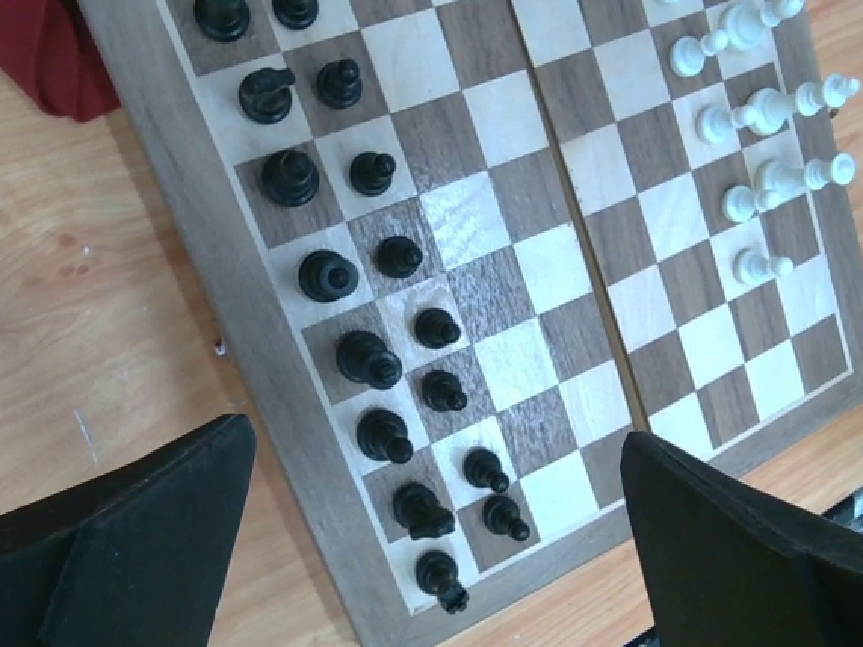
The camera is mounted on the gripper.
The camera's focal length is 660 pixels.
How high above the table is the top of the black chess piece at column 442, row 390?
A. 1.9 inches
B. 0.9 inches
A
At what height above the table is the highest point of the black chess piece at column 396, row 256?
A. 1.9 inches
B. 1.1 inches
A
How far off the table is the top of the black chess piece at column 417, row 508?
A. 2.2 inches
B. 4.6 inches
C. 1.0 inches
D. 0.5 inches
A
